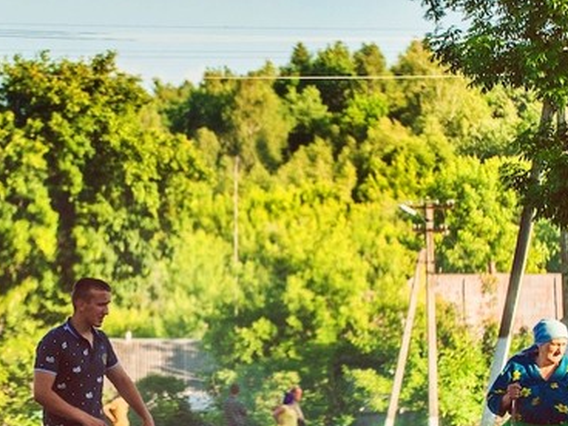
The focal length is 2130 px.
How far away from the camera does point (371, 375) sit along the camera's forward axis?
7023cm

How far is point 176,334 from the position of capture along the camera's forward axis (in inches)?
3122

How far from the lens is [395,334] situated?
70936mm

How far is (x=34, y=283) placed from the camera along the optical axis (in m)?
64.6

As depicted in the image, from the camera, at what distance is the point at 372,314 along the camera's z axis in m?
71.8

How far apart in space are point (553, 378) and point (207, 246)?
197ft

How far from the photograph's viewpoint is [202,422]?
221ft

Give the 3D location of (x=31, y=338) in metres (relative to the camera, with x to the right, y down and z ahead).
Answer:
(-7.40, 3.69, 62.08)

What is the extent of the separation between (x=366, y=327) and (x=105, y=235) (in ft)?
32.7

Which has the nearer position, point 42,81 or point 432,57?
point 432,57

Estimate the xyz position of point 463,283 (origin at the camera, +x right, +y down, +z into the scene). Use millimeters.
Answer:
(6654, 2611, 79561)

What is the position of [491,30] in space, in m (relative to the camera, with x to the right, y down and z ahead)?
(2.93, -2.59, 30.45)

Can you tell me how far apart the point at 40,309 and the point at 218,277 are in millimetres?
10153

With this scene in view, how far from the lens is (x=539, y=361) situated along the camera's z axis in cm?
1427

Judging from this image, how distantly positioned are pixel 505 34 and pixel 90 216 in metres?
37.5

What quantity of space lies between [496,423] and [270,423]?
21538 millimetres

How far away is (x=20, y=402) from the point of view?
62124 millimetres

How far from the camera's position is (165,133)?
227 ft

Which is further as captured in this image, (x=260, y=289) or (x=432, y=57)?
(x=260, y=289)

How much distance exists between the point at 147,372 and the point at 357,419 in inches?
376
